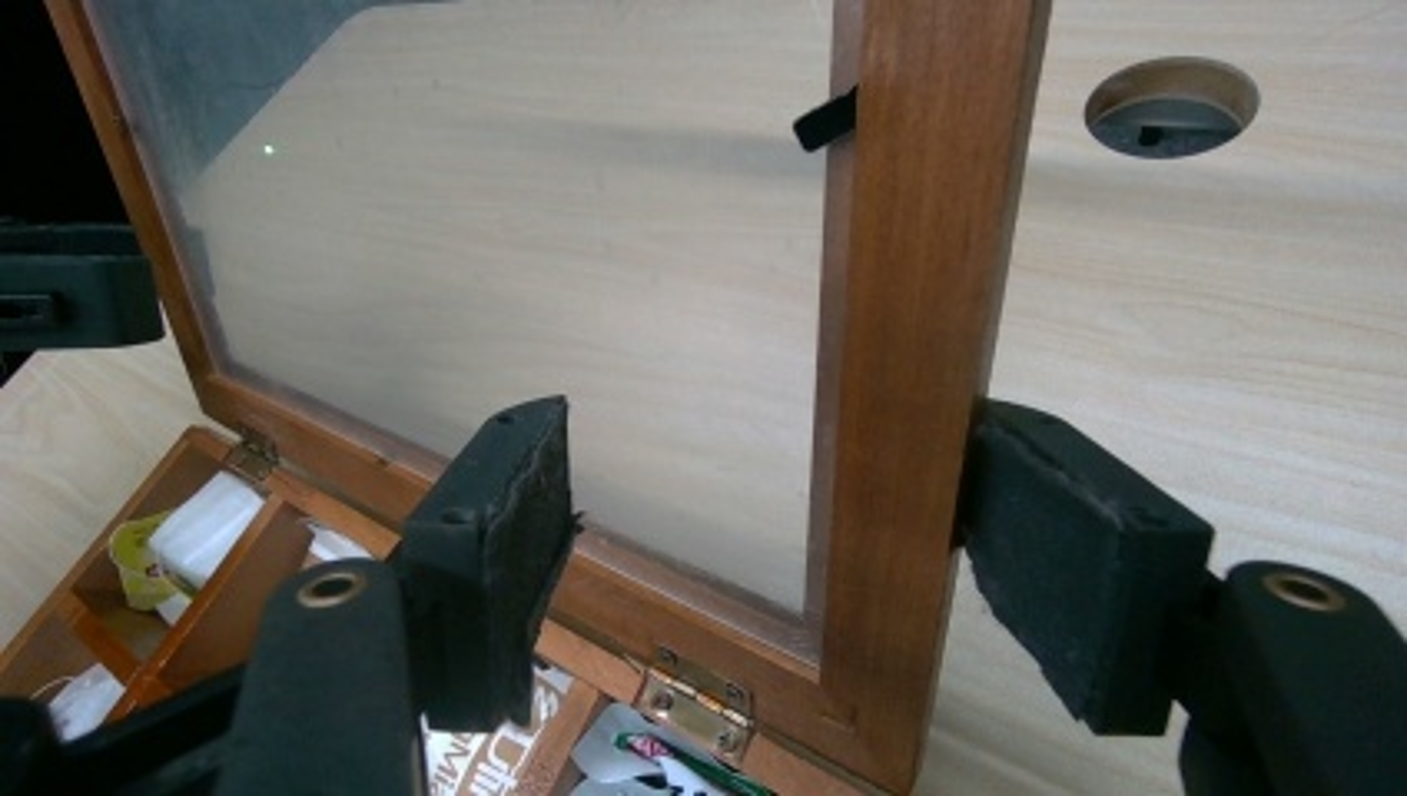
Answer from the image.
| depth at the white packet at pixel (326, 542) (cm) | 22 |
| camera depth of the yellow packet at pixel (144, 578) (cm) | 24 |
